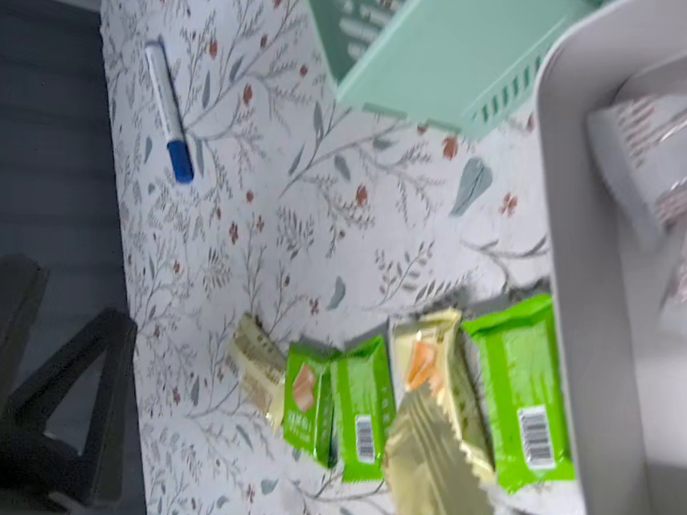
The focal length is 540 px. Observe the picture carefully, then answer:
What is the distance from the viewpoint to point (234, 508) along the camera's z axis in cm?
50.7

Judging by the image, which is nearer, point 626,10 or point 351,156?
point 626,10

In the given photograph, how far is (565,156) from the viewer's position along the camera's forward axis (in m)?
0.195

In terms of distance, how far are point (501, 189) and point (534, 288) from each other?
0.167 ft

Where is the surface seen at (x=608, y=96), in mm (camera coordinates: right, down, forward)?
(103, -59, 199)

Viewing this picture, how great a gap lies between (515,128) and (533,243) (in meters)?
0.054

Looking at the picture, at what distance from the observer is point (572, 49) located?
0.581ft

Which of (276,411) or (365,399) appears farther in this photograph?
(276,411)

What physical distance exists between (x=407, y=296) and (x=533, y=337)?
0.099m

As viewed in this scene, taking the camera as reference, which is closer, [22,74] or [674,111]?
[674,111]

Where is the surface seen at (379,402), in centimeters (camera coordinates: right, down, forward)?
(2.3, 8.1, 32.1)

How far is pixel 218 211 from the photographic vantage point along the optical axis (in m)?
0.525

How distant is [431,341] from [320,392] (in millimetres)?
116

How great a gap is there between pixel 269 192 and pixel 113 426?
0.227 meters

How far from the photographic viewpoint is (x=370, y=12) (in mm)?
267

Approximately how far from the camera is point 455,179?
0.292m

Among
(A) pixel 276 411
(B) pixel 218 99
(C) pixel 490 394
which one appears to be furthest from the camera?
(B) pixel 218 99

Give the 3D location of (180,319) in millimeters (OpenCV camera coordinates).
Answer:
(-162, 63, 602)

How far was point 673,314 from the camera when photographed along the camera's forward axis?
177 mm

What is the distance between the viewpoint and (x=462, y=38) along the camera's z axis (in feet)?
0.683

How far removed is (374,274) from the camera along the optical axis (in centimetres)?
34.6

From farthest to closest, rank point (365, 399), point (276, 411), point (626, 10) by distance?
1. point (276, 411)
2. point (365, 399)
3. point (626, 10)

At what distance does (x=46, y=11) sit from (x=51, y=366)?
624 millimetres
